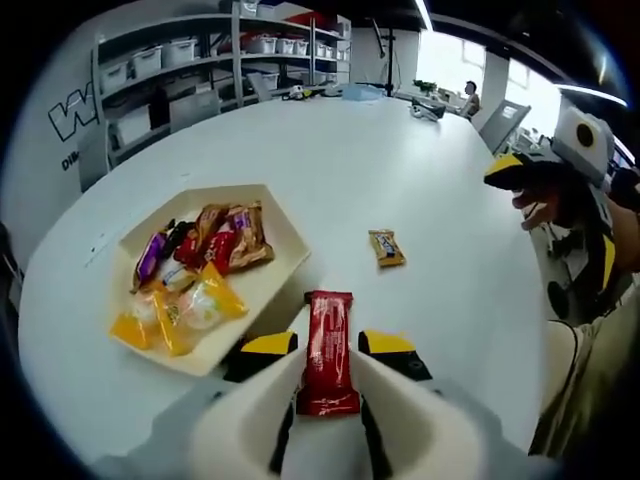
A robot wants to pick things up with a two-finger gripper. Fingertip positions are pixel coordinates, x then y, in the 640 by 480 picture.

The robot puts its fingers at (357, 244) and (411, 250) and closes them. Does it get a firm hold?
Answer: Yes

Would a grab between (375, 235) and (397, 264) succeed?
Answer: No

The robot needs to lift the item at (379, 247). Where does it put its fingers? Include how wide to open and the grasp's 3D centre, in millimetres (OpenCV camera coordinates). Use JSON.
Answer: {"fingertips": [[362, 250], [406, 246]], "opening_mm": 47, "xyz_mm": [58, 9, 197]}

